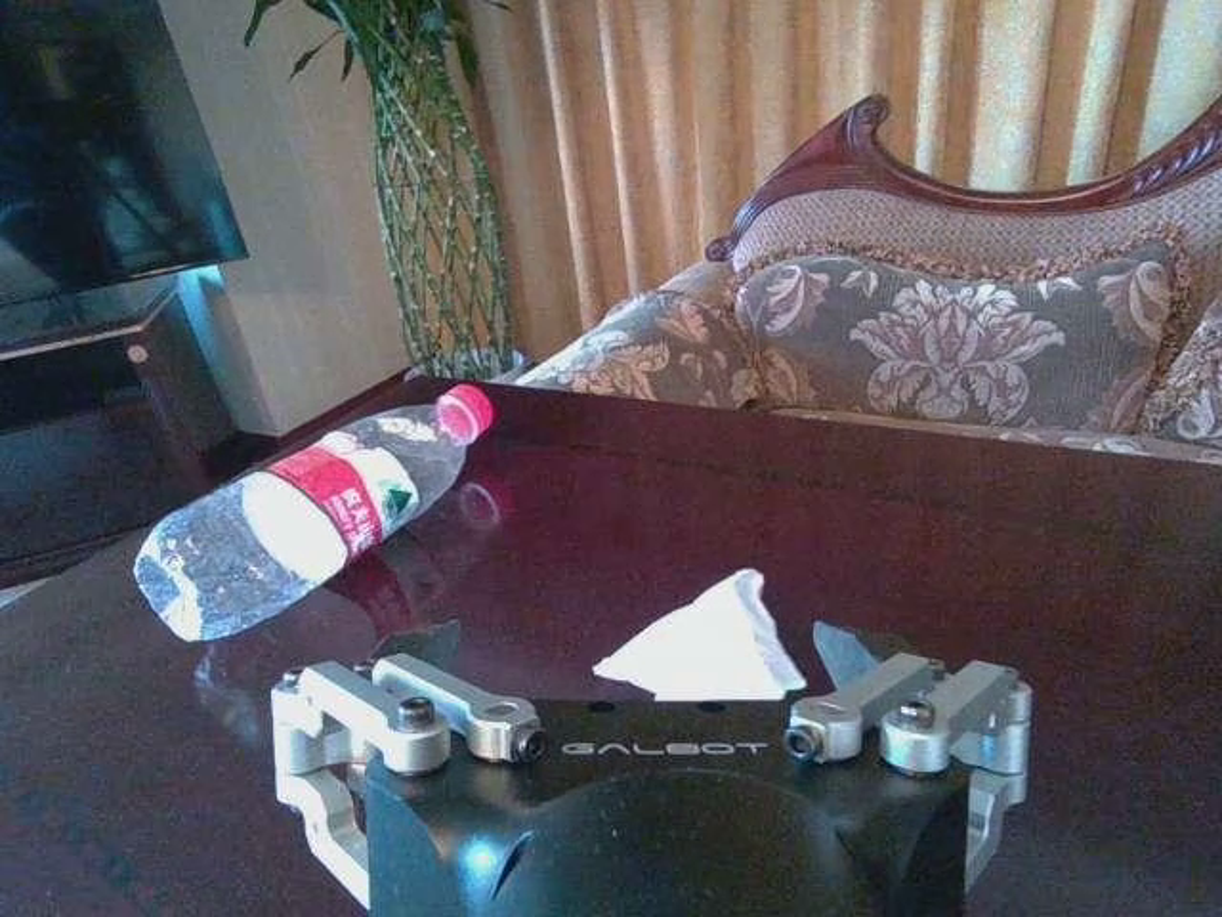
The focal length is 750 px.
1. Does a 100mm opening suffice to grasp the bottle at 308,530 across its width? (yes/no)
Yes.
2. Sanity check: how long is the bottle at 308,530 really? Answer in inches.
8.3in.
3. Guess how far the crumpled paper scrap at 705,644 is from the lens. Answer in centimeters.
26.6cm.
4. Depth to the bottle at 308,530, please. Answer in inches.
13.5in.
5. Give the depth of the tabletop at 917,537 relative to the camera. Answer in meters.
0.339m.
